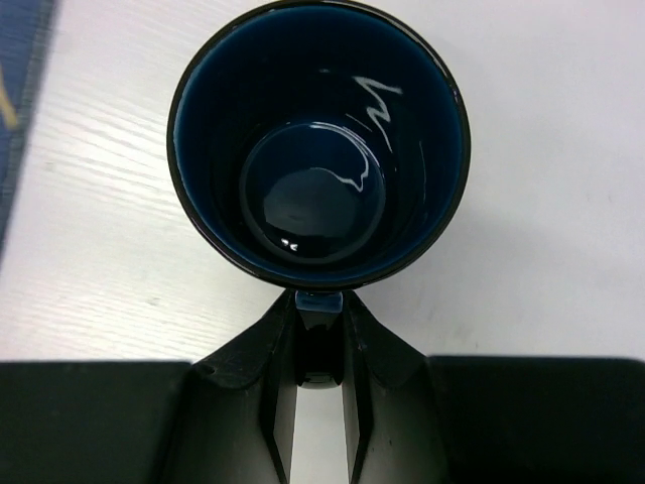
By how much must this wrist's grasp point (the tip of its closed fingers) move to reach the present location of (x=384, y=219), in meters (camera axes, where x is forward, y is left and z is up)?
(0.013, -0.027, 0.029)

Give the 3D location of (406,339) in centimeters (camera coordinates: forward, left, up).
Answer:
(22.1, -4.9, -5.5)

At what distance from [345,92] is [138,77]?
11.2cm

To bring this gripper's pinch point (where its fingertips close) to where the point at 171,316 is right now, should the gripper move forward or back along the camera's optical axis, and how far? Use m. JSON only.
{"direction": "forward", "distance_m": 0.058}

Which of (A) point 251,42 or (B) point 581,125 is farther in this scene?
(B) point 581,125

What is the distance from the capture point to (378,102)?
147 millimetres

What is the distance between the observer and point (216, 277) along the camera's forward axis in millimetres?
208

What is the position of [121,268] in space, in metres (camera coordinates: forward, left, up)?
(0.203, 0.101, -0.014)

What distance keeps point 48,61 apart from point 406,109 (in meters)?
0.174

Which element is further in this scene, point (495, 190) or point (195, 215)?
point (495, 190)

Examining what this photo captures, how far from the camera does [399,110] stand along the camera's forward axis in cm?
14.4

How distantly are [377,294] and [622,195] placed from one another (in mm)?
153

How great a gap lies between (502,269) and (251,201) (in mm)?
147

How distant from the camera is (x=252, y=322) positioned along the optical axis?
0.212m

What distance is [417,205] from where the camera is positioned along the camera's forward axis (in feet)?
0.465

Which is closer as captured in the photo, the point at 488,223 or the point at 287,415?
the point at 287,415

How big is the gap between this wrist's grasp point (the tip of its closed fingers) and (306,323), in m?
0.026

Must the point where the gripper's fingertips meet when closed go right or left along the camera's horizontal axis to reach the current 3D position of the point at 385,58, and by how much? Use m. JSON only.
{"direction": "right", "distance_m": 0.022}

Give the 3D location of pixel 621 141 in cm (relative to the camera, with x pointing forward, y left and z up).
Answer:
(22.2, -17.1, 5.6)

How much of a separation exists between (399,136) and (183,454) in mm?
134

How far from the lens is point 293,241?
0.165 m

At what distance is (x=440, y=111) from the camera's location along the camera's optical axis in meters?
0.130

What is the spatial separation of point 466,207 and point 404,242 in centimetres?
10.3

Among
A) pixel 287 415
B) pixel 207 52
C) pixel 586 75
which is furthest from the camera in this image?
pixel 586 75

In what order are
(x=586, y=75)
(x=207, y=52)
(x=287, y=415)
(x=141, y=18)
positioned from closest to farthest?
(x=287, y=415) → (x=207, y=52) → (x=141, y=18) → (x=586, y=75)

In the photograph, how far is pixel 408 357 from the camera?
8.1cm

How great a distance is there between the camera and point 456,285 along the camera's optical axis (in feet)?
0.723
